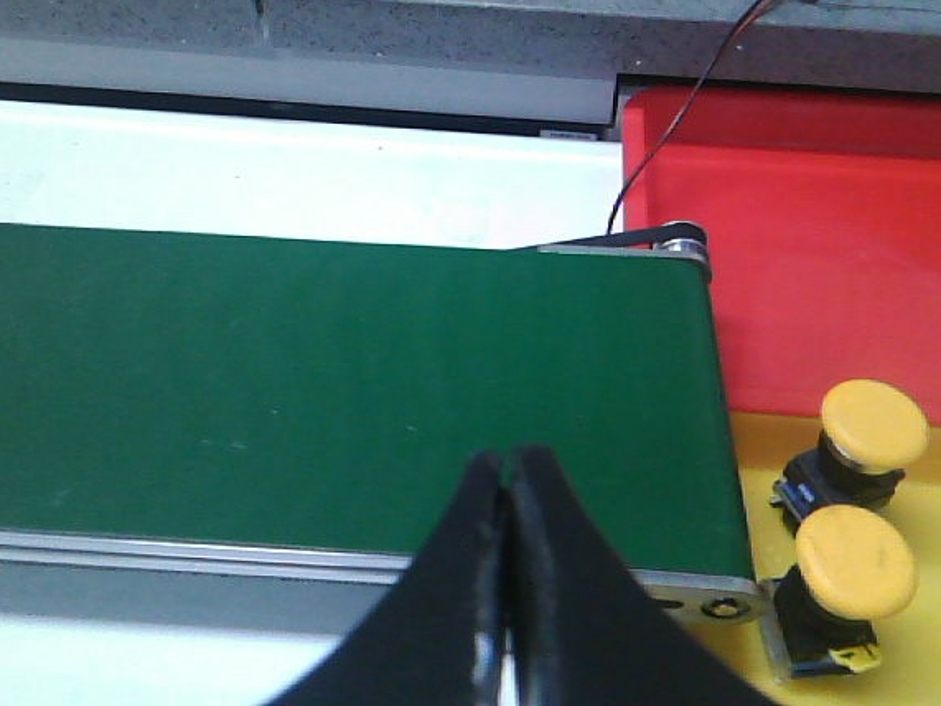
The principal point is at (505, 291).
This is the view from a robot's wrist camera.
Provide the 3D position vector of the yellow button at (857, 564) in the camera's frame, axes x forward, y left, z up, in cm. (26.2, -11.3, -8.7)
